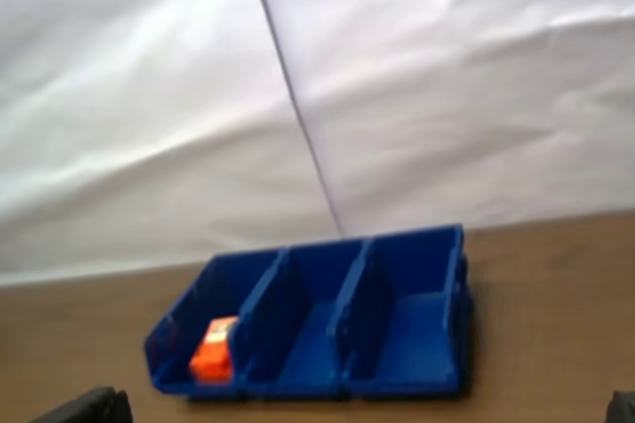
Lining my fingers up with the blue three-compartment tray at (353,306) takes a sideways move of 2.3 cm left.
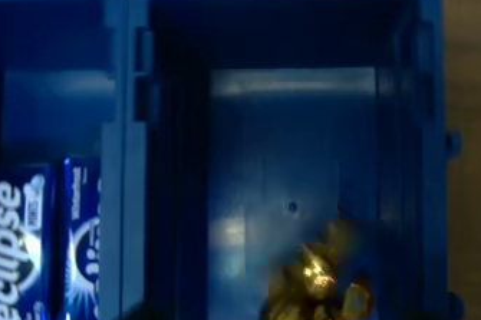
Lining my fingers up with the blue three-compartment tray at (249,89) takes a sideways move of 2.2 cm left.
